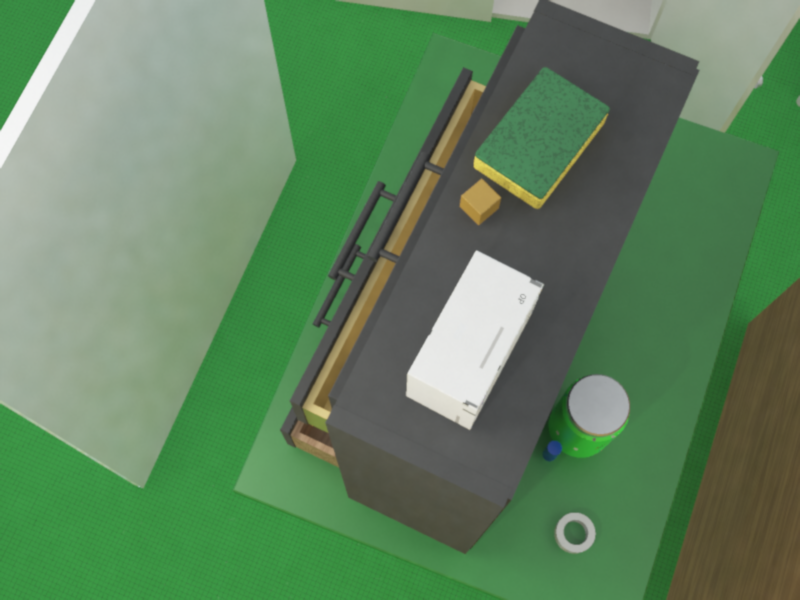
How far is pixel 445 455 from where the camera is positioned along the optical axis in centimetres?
88.4

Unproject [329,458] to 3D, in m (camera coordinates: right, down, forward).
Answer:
(-0.089, 0.201, 1.312)

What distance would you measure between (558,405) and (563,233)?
0.41 metres

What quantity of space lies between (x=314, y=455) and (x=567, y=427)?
331 mm

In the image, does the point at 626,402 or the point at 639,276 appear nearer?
the point at 626,402

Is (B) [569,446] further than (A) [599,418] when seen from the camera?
Yes

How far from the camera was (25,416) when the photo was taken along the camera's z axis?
1399 millimetres

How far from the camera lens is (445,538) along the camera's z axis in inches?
50.07

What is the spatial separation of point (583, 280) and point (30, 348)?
752mm

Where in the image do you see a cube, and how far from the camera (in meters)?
(480, 201), 0.931 meters

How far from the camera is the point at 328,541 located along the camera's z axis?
2004 millimetres

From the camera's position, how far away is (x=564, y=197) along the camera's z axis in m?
0.96

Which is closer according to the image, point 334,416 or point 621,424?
point 334,416

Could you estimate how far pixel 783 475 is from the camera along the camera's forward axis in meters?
1.55

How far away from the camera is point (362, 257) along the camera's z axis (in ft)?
4.55

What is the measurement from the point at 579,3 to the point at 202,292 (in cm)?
111.1

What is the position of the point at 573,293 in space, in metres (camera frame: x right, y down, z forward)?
(0.156, -0.006, 0.931)

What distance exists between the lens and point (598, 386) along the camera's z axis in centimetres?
125.8

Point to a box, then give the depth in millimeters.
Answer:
(472, 339), 834 millimeters
